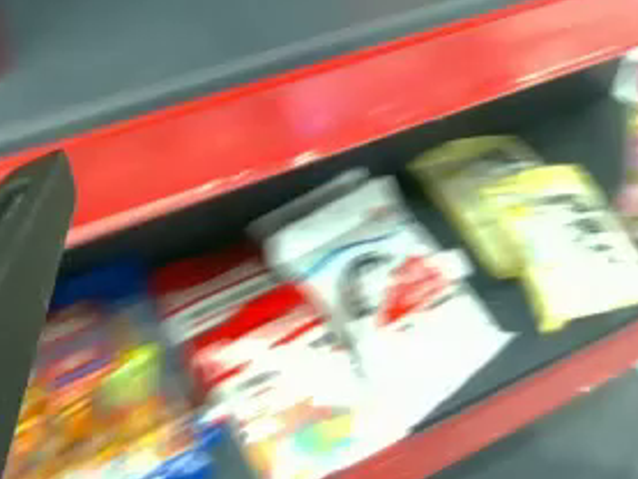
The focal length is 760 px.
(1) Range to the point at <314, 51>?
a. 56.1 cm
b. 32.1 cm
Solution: b
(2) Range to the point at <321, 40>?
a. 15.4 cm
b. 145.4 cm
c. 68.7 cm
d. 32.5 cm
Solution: d
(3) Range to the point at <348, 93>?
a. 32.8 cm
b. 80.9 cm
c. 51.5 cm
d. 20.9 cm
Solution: a
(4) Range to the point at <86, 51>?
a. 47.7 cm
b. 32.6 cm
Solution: b
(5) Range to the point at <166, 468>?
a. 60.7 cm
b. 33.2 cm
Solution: a
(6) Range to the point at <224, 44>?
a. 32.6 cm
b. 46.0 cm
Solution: a
